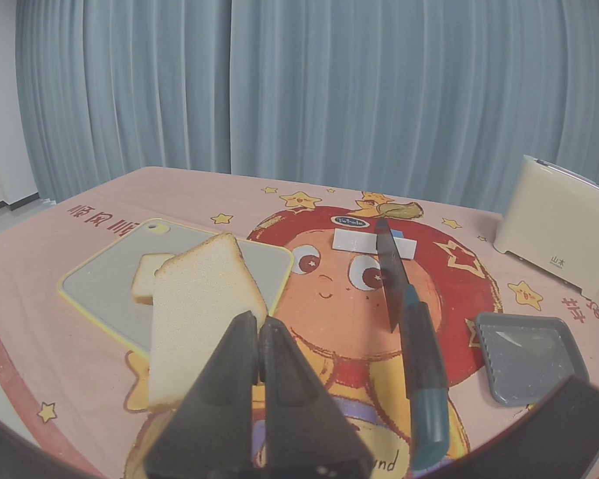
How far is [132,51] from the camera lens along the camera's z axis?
0.766 m

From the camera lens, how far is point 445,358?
0.188m

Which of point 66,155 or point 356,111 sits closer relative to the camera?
point 356,111

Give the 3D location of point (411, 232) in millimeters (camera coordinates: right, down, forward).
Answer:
(192, -8, 378)

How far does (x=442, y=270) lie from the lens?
298mm

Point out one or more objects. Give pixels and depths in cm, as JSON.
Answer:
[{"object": "bread slice", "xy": [203, 302], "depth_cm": 9.7}]

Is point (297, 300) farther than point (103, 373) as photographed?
Yes

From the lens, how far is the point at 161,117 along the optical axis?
0.983 metres

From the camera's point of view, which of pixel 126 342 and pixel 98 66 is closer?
pixel 126 342

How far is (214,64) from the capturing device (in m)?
0.779

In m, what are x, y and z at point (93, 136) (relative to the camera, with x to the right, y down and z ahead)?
(-1.499, -0.719, 1.122)

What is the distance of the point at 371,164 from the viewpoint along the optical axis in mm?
933

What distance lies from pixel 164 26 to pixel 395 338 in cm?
147.2

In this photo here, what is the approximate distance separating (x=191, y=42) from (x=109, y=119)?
0.841 m

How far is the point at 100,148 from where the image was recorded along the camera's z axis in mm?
1168

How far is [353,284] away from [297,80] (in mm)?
914

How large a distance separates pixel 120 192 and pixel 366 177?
911 mm

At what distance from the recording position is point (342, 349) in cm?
19.8
